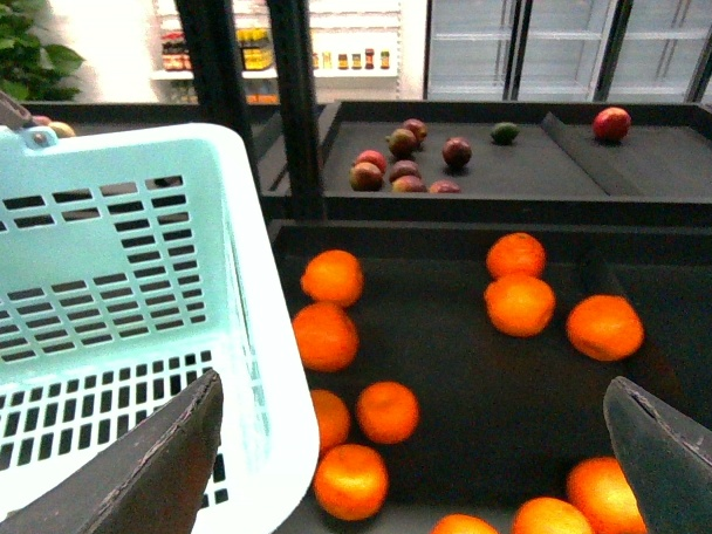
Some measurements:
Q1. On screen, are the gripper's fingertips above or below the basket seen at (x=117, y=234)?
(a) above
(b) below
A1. (b)

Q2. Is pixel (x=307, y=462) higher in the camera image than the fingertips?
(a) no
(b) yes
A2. (a)

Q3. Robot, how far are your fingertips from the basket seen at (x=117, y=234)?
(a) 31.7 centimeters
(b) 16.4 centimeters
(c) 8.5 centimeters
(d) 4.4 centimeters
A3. (a)

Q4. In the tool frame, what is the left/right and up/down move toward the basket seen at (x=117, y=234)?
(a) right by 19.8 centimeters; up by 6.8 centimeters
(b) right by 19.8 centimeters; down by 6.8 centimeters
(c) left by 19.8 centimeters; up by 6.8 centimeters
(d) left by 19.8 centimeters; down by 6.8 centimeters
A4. (d)

